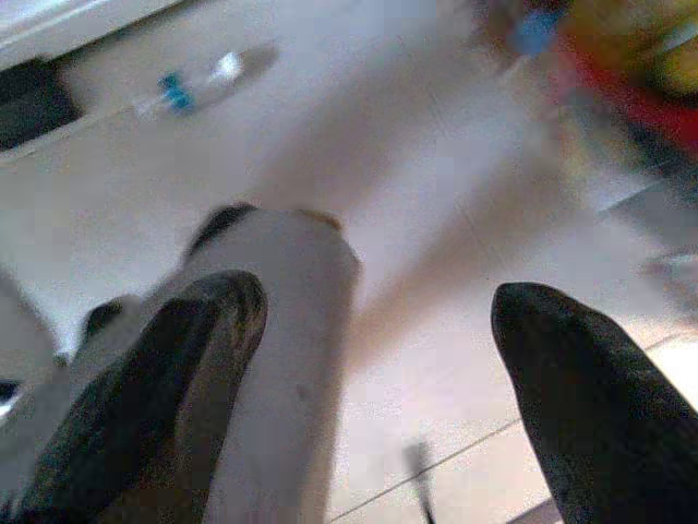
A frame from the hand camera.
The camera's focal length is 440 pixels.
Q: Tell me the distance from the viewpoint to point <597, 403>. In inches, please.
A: 2.6 in
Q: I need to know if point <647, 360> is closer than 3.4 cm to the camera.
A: no
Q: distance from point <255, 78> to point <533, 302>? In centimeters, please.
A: 57.1 cm
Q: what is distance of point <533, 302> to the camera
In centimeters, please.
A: 8.6 cm
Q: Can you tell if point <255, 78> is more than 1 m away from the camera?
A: no
